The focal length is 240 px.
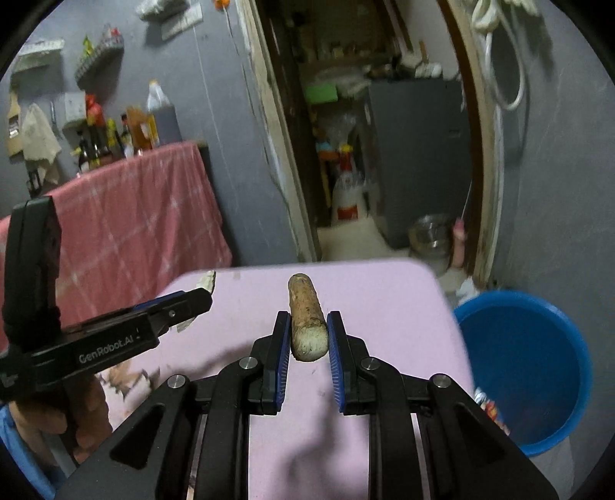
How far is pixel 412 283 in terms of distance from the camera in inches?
10.60

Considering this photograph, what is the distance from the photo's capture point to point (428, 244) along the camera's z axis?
0.903 metres

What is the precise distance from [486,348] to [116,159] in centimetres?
112.4

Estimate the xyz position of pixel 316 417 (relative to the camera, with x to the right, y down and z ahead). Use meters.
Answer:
(0.009, 0.127, 0.156)

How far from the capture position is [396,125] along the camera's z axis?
874 millimetres

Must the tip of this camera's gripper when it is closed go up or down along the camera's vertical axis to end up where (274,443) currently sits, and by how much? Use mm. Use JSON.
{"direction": "down", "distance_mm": 108}

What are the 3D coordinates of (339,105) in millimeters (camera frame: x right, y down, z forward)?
(268, -1157, 1538)

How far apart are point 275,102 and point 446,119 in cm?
79.9

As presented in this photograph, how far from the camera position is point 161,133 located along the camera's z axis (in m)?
0.501

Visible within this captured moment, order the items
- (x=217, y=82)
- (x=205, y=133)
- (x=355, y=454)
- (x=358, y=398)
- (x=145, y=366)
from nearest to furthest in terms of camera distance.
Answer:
(x=358, y=398), (x=355, y=454), (x=145, y=366), (x=217, y=82), (x=205, y=133)

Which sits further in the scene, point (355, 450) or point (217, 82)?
point (217, 82)

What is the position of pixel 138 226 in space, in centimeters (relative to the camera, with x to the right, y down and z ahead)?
(-33.4, -5.9, 38.4)

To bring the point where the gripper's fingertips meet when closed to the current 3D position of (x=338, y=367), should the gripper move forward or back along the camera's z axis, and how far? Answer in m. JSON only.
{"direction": "back", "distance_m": 0.052}

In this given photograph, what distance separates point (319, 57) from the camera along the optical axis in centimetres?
137.5

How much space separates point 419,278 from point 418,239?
29.29 inches

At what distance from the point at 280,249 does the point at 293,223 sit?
0.111 m

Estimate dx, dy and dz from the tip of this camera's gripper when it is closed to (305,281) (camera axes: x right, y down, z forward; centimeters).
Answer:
(-0.1, -2.1, 1.7)

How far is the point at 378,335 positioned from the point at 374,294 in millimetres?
65

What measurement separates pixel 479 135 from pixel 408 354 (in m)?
0.823

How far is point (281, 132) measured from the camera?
0.639 m

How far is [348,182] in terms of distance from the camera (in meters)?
1.557

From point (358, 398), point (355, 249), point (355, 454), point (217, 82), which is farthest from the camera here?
point (355, 249)

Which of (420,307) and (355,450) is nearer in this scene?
(355,450)

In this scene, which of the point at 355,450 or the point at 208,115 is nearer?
the point at 355,450

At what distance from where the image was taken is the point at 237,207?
76.8 centimetres

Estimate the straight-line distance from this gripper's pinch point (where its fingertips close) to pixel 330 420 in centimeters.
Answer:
9.6

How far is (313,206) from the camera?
157.1cm
